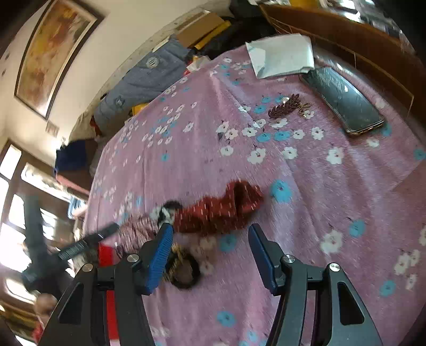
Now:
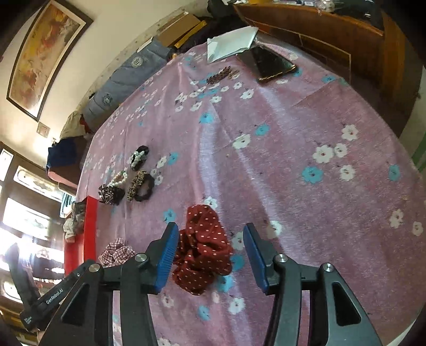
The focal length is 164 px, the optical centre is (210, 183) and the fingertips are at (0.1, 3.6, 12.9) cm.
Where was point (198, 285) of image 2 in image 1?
out of view
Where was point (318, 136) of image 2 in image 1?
[403, 241]
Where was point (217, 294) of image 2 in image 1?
out of view
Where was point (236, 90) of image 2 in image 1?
[317, 142]
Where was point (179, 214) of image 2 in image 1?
[240, 321]
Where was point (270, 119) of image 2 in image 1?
[369, 213]
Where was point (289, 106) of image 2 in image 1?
[384, 191]
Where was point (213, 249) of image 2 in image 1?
out of view
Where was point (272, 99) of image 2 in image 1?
[367, 175]
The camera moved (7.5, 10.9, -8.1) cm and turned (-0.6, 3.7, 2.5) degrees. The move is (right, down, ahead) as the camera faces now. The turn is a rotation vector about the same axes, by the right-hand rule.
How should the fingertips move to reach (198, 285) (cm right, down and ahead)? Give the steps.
Same point in image 1: out of view, so can't triangulate
Estimated depth ≈ 13.6 cm
Right of the camera ≈ -1.2 cm
Down from the camera ≈ 9.9 cm
From the fingertips = (right, down, depth) − fingertips = (-1.2, 9.9, 13.6) − (0.1, 3.6, 12.9) = (-1.3, 6.3, 0.7) cm
Between the fingers? no
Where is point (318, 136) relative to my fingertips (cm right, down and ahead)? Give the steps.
Same point in image 1: (403, 241)
Lens distortion: too large to triangulate
Estimated depth ≈ 15.9 cm
Right of the camera ≈ 12.9 cm
Down from the camera ≈ -5.7 cm
From the fingertips = (right, down, depth) − fingertips = (12.9, -5.7, 15.9) − (0.1, 3.6, 12.9) = (12.8, -9.3, 3.0) cm
Between the fingers? no
